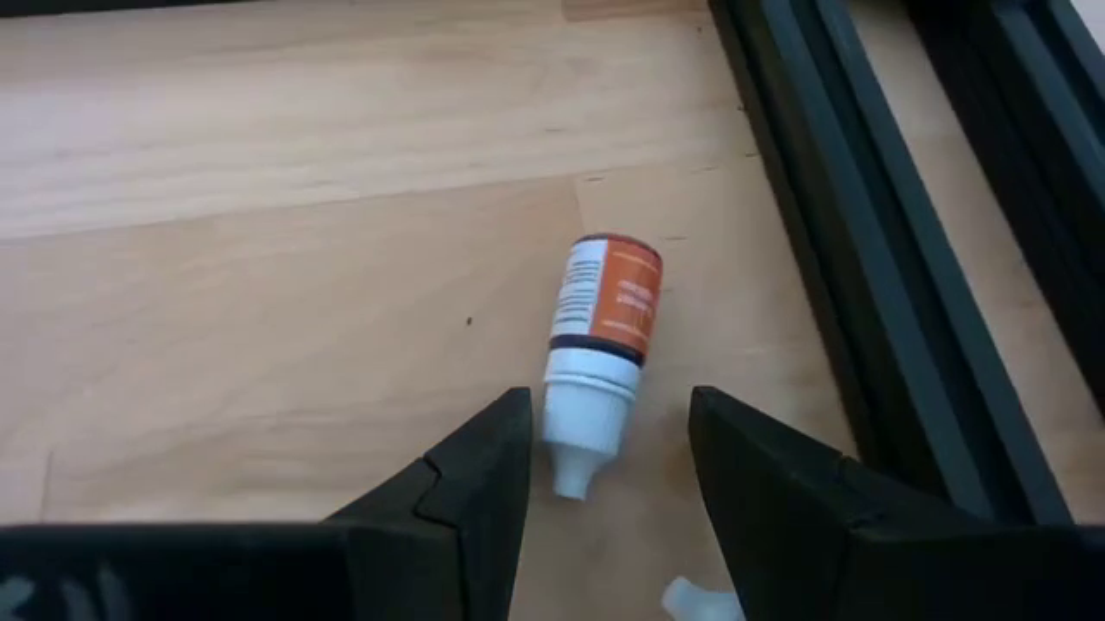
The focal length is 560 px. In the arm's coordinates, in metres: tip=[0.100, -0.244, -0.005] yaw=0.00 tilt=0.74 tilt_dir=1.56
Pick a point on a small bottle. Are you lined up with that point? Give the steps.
Small bottle: pixel (601, 351)
Going straight down, the gripper lands at: (608, 408)
Offset right in the image ≈ -0.002 m
Offset up in the image ≈ 0.008 m
Image right, in the arm's axes = (cos(yaw), sin(yaw)) = (cos(0.00), sin(0.00)) = (1.000, 0.000)
Image up, in the arm's axes = (-sin(yaw), cos(yaw)) = (0.000, 1.000)
Move = offset right × image right + offset up × image up = -0.002 × (1.000, 0.000) + 0.008 × (0.000, 1.000) = (-0.002, 0.008) m
Target = tip + move = (0.100, -0.244) + (-0.002, 0.008) = (0.098, -0.236) m
Length of the move = √((-0.002)² + 0.008²) = 0.008 m
Lined up (within 0.02 m)? 0.008 < 0.02, so yes
